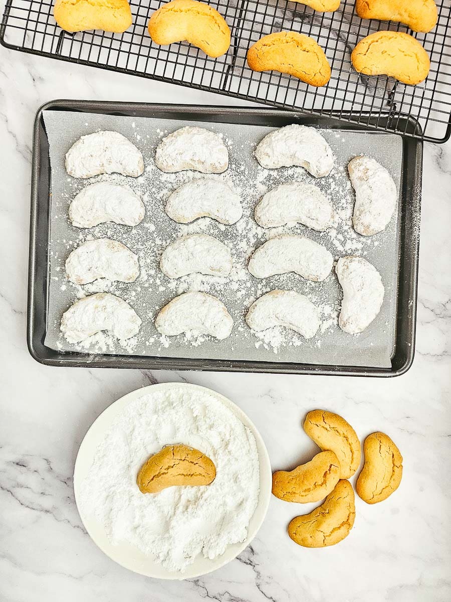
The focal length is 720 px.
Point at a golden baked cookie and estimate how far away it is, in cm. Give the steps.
Position in the image: (290, 57)
Opposite edges: (250, 46), (329, 67)
Apparent size = √((329 - 250)² + (67 - 46)²) = 82 px
Physical size ≈ 7.8 cm
Depth = focal length · physical size / apparent size = 720 · 7.8 / 82 = 68.5 cm
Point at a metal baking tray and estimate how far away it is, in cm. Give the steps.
Position in the image: (216, 364)
Opposite edges: (30, 232), (415, 256)
Apparent size = √((415 - 30)² + (256 - 232)²) = 386 px
Physical size ≈ 39.9 cm
Depth = focal length · physical size / apparent size = 720 · 39.9 / 386 = 74.4 cm
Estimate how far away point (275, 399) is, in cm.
77.8
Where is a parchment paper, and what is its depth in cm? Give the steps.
Position in the image: (231, 236)
Opposite edges: (51, 214), (395, 282)
Apparent size = √((395 - 51)² + (282 - 214)²) = 351 px
Physical size ≈ 36.6 cm
Depth = focal length · physical size / apparent size = 720 · 36.6 / 351 = 75.1 cm
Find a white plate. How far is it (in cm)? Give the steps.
Position in the image: (133, 552)
Opposite edges: (78, 451), (253, 536)
Apparent size = √((253 - 78)² + (536 - 451)²) = 195 px
Physical size ≈ 19.9 cm
Depth = focal length · physical size / apparent size = 720 · 19.9 / 195 = 73.5 cm
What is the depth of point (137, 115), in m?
0.752
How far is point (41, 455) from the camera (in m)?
0.784
